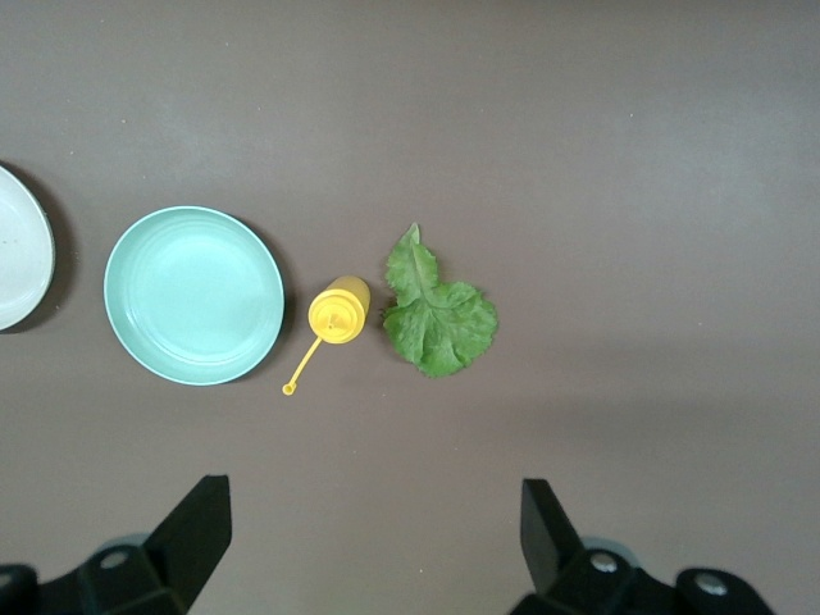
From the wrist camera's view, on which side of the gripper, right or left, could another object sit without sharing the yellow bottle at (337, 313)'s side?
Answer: right
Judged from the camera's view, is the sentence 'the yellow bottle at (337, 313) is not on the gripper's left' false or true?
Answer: false
